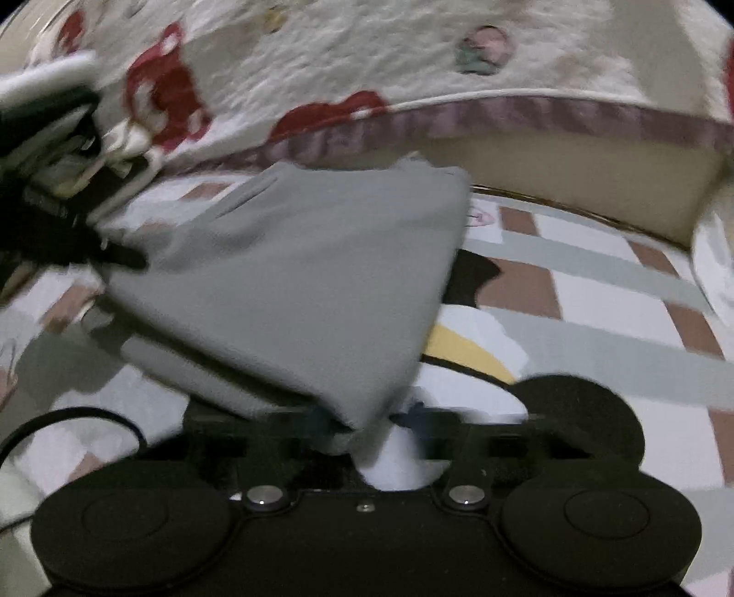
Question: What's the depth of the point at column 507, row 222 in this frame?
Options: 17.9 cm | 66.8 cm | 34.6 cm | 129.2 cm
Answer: 34.6 cm

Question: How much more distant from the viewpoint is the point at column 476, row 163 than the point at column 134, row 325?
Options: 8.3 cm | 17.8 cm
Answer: 17.8 cm

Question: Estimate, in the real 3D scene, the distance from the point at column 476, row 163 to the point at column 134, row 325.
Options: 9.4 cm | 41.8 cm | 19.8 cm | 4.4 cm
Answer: 41.8 cm

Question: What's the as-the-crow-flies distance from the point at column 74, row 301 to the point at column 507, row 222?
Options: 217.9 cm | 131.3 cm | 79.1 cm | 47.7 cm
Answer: 47.7 cm

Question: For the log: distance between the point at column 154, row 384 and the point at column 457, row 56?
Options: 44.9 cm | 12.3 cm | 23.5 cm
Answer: 44.9 cm

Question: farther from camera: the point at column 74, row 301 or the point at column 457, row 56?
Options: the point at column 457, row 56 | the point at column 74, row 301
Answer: the point at column 457, row 56

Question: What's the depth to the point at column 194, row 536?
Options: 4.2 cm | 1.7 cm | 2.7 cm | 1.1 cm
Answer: 4.2 cm

